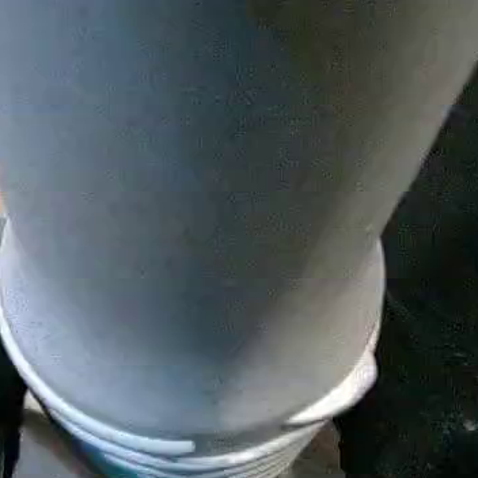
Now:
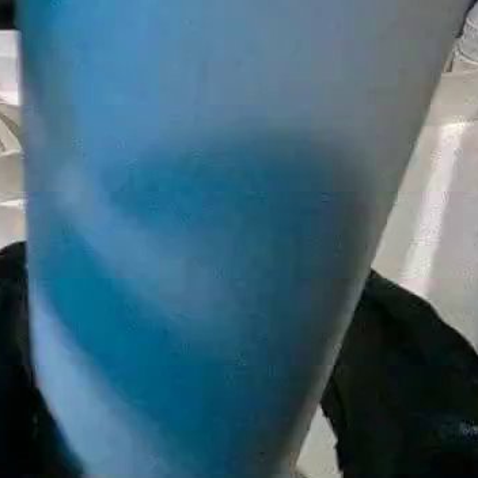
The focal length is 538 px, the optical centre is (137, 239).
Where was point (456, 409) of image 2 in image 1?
on the gripper
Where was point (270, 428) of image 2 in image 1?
on the gripper
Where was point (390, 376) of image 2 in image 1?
on the gripper
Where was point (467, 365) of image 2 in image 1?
on the gripper
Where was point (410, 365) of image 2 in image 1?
on the gripper
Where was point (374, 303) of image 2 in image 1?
on the gripper
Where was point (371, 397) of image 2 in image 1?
on the gripper
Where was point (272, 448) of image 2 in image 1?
on the gripper
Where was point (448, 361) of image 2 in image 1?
on the gripper
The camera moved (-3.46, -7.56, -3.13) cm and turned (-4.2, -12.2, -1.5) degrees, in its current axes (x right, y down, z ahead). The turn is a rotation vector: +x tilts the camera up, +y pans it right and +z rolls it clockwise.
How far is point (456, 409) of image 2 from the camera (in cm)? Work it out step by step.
In image 1: it moves with the camera, so can't triangulate
Estimated depth ≈ 6.4 cm
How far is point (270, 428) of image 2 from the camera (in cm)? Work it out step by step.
In image 1: it moves with the camera, so can't triangulate
Estimated depth ≈ 7.0 cm
